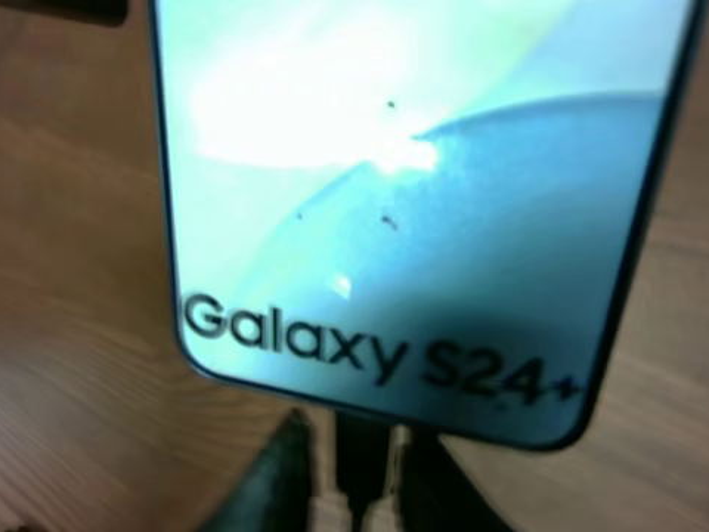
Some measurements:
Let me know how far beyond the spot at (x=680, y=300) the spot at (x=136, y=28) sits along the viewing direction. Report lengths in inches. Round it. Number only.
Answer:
10
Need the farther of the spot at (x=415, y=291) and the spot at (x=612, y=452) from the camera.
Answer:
spot at (x=612, y=452)
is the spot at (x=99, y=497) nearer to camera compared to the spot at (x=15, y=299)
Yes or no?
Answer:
Yes.
